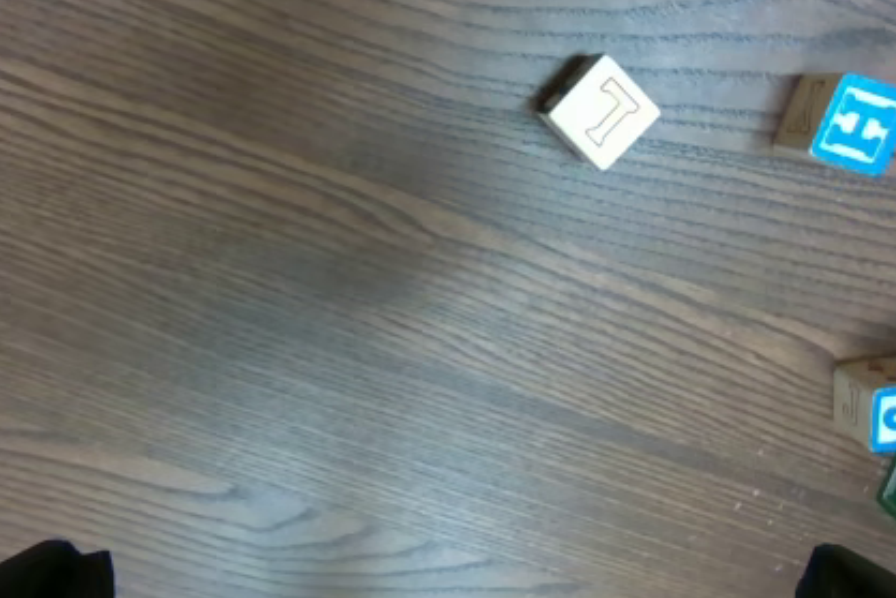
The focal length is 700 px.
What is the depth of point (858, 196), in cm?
29.2
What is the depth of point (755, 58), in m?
0.27
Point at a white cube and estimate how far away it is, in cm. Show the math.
Pixel: (601, 112)
Edge pixels: (568, 79), (632, 143)
Span in the image = sqrt((632 - 568)^2 + (143 - 79)^2) = 91 px
Actual span: about 3.3 cm
Distance = focal length * actual span / span in the image = 700 * 3.3 / 91 = 25.4 cm
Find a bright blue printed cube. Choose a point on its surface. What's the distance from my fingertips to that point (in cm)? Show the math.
Where the fingertips would meet: at (417, 584), depth: about 9.5 cm
Bright blue printed cube: at (847, 112), depth: about 25.2 cm
Ahead = object depth - fingertip depth = 25.2 - 9.5 = 15.7 cm
Right of the fingertips: about 15.5 cm
Down from the fingertips: about -11.6 cm
Straight-line distance = sqrt(ahead^2 + right^2 + down^2) = sqrt(15.7^2 + 15.5^2 + (-11.6)^2) = 24.9 cm
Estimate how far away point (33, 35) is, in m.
0.27
